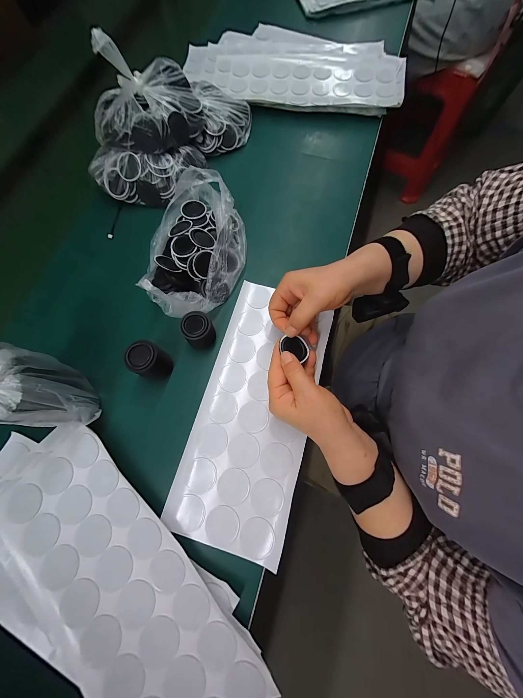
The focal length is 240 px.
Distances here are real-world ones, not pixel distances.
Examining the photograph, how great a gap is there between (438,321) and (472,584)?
0.728ft

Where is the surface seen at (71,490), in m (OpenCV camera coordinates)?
(-0.223, 0.166, 0.284)

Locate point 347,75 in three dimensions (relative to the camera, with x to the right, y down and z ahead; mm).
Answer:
(168, -536, 475)

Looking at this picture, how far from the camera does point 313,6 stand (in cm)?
54.8

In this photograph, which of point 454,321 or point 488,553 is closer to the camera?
point 488,553

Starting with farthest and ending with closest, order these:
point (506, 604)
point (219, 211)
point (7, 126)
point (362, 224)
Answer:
point (362, 224), point (7, 126), point (219, 211), point (506, 604)

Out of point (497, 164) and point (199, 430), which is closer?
point (199, 430)

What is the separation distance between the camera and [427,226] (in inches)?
11.12

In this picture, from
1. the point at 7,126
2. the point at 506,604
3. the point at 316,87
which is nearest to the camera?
the point at 506,604

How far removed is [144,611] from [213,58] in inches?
36.11

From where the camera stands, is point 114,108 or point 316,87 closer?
point 114,108

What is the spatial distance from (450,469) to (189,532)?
0.27 m

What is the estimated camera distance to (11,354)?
232mm

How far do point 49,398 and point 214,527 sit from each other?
0.731 ft

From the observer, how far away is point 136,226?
0.41 m

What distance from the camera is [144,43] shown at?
97.4cm

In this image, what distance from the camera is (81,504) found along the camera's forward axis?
0.28 meters

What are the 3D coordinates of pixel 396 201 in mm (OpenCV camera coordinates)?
(703, -768, 1264)

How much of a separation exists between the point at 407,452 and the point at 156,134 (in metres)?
0.53

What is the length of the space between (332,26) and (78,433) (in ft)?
3.07

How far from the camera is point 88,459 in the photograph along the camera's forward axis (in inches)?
11.48

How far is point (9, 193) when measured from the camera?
697 millimetres

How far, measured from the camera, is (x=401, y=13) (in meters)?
0.57
